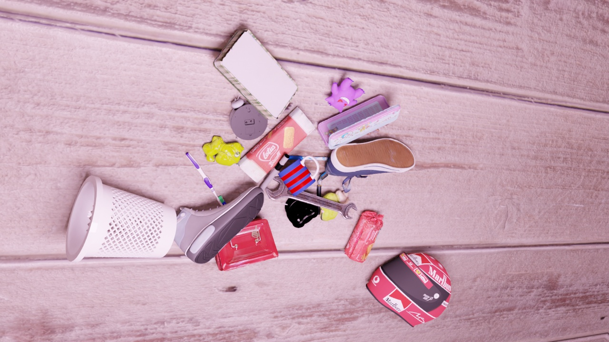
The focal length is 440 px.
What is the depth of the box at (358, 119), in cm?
116.8
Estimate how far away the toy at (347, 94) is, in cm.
116.2
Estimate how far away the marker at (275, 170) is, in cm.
118.1
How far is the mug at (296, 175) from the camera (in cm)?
118.3
